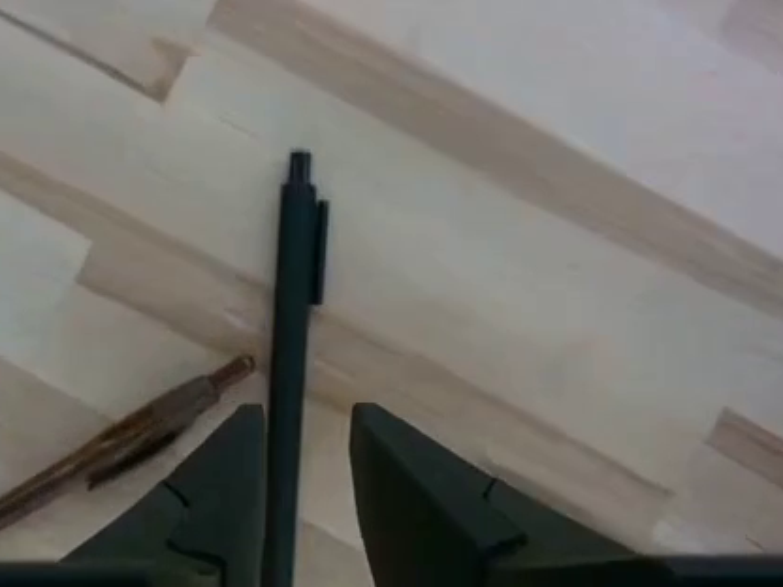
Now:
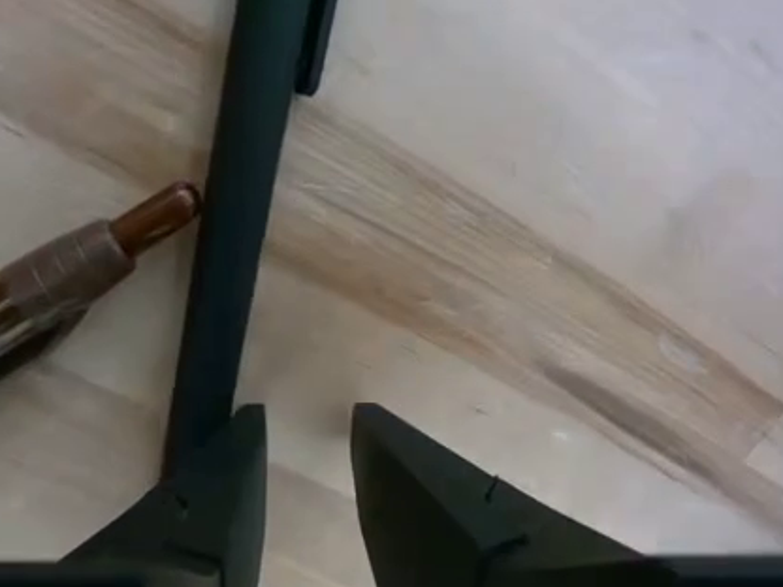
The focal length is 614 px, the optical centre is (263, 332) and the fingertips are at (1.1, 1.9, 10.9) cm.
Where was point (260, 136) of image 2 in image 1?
[293, 330]
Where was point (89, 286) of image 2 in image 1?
[196, 409]
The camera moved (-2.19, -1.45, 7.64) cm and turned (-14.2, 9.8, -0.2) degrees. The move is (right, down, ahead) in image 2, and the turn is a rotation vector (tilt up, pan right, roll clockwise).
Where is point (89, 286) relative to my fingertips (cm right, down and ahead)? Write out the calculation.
Same point in image 1: (196, 409)
Lens distortion: small
With the camera's turn undone = (196, 409) rotated by (14.2, -9.8, 0.2) degrees = (86, 255)
Shift in y = 255 - 286 = -31 px
Pixels from centre = 255 - 332 = -77 px
Depth = (focal length · move down - pixels from centre · move ahead) / shift = (614 · (-1.45) - (-77) · 7.64) / (-31) = (-890.3 - (-588.28)) / (-31) = -302.02 / (-31) = 9.7 cm
Right of the camera = (x - centre x) · depth / focal length = (89 - 263) · 9.7 / 614 = -2.7 cm
Down from the camera = (y - centre y) · depth / focal length = (286 - 332) · 9.7 / 614 = -0.7 cm
Offset = (right, down, depth) - fingertips = (-2.7, -0.7, 9.7) - (1.1, 1.9, 10.9) = (-3.8, -2.6, -1.2) cm
Between the fingers? no
